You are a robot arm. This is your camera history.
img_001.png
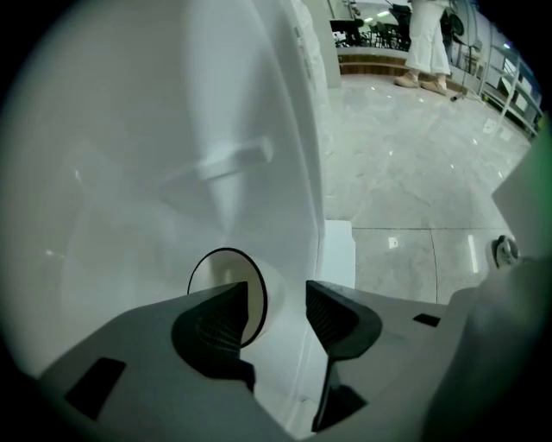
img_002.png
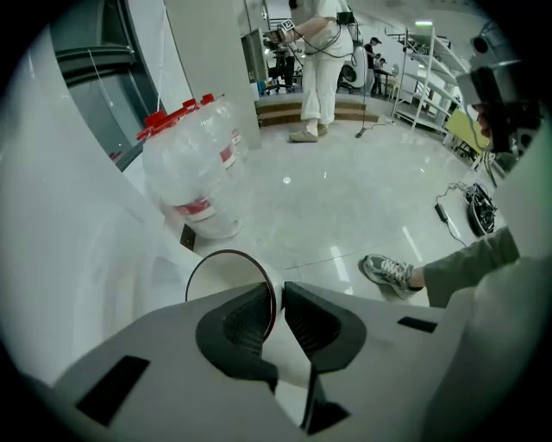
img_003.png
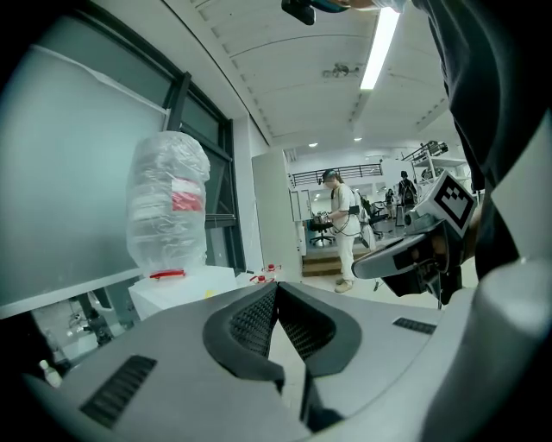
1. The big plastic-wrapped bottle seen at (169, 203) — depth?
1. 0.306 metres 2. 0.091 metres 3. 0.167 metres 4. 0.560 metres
1. 0.306 metres
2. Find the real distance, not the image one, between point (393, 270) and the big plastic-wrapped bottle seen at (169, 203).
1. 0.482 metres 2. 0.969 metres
1. 0.482 metres
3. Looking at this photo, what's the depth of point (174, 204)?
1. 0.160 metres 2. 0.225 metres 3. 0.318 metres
3. 0.318 metres
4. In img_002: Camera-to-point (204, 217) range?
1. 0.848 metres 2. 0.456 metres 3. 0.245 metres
2. 0.456 metres
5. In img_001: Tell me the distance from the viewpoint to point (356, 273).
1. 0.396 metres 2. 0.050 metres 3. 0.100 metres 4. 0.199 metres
4. 0.199 metres
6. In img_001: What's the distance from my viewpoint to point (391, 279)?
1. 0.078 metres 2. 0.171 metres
2. 0.171 metres
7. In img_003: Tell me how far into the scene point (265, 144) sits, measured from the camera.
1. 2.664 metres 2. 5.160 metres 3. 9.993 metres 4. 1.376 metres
1. 2.664 metres
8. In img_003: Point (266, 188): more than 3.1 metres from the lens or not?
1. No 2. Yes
1. No
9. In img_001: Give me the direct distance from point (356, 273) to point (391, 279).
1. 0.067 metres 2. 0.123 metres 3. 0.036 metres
1. 0.067 metres
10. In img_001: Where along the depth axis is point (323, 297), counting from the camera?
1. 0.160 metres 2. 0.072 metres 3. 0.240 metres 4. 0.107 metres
2. 0.072 metres
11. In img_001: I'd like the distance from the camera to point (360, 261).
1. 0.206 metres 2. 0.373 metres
1. 0.206 metres
